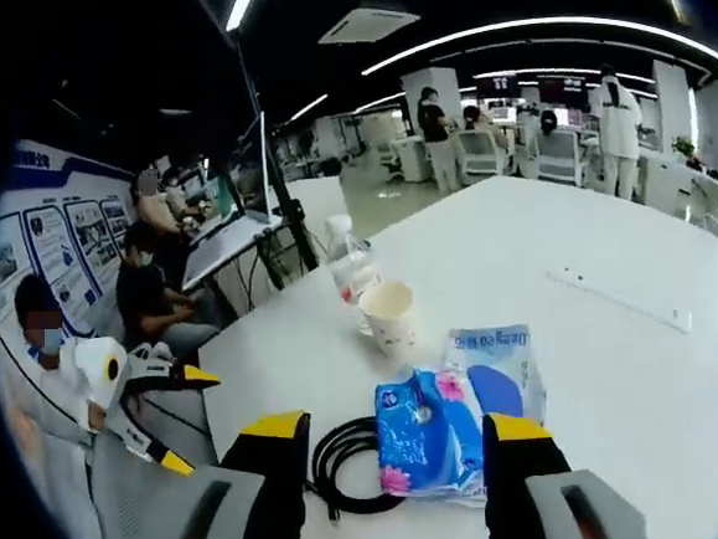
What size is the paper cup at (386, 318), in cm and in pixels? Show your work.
Actual size ≈ 9.8 cm
Edge pixels: (383, 282), (391, 357)
Size in pixels = √((391 − 383)² + (357 − 282)²) = 75 px
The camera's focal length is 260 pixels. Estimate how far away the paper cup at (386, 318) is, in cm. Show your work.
Depth = focal length × actual size / size in pixels = 260 × 9.8 / 75 = 34.0 cm
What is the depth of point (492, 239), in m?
0.538
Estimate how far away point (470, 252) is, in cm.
51.2
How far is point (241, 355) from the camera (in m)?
0.415
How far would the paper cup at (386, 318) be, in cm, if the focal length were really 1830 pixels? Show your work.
Depth = focal length × actual size / size in pixels = 1830 × 9.8 / 75 = 239.1 cm
